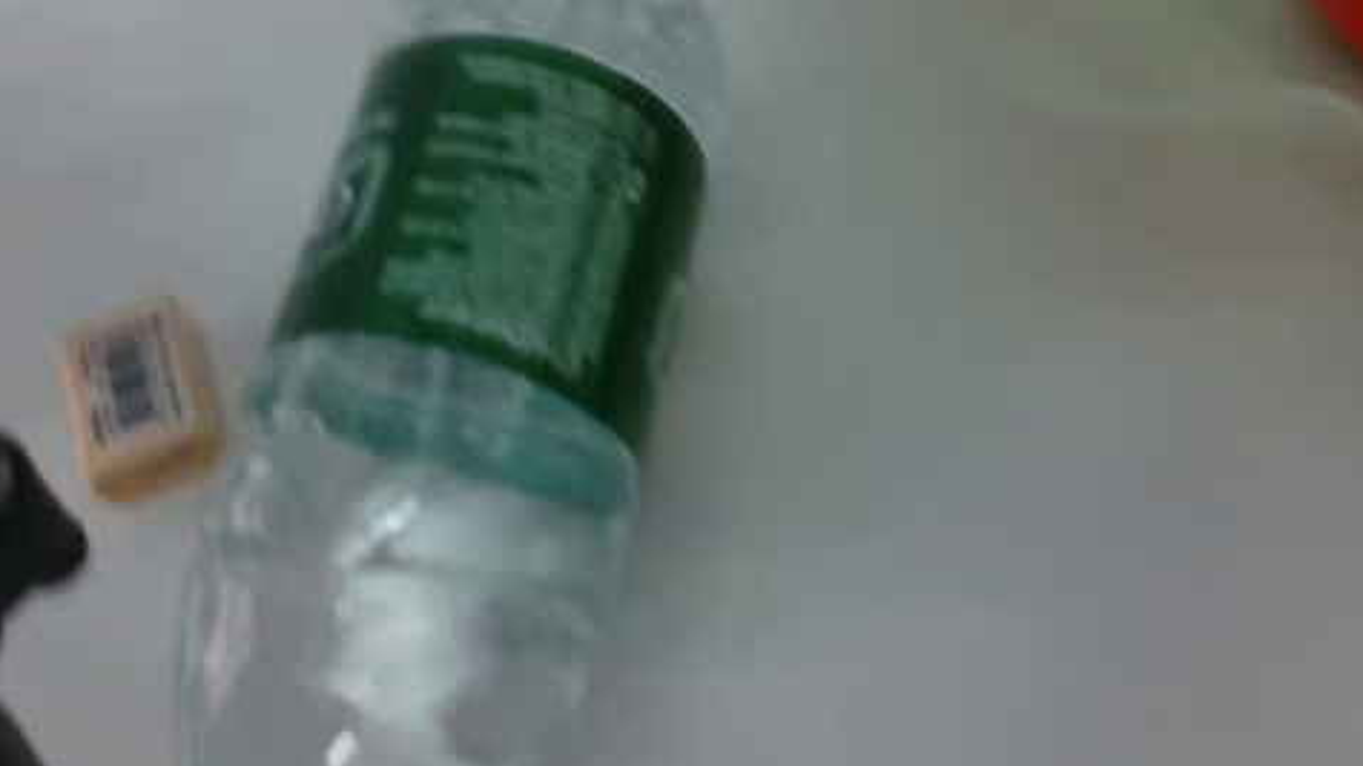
If someone pokes the left side of the tiny eraser located at <139, 374> from the camera's perspective, does it slide closer or farther with respect to the bottle located at <400, 586>? -> closer
If the arm carries something sideways from the bottle located at <400, 586> to the tiny eraser located at <139, 374>, which direction does it move across the picture, left or right? -> left
